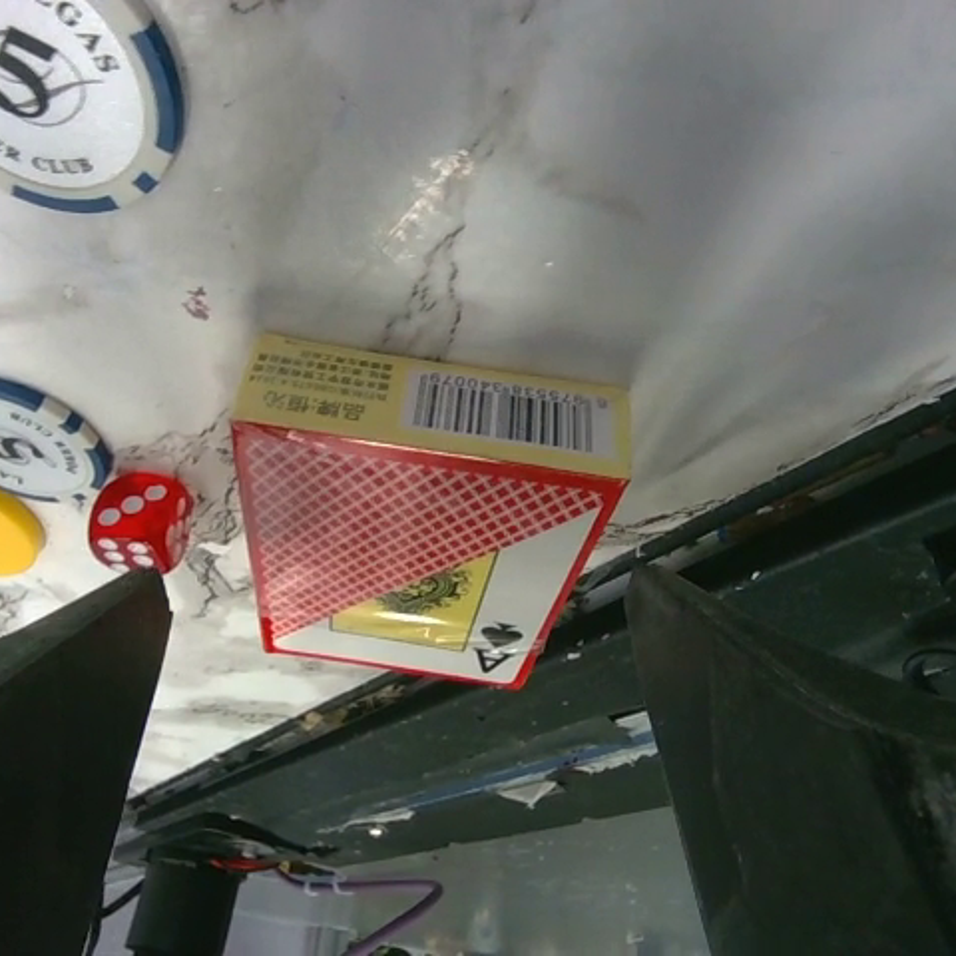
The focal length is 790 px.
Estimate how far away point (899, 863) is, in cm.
6.6
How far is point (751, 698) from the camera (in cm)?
9.5
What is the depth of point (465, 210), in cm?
11.2
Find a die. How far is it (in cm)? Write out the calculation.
Pixel: (142, 512)
Edges: (90, 519), (190, 524)
Size in the image = sqrt((190 - 90)**2 + (524 - 519)**2) = 100 px
Physical size ~ 2.1 cm
Distance = focal length * physical size / size in the image = 790 * 2.1 / 100 = 16.6 cm
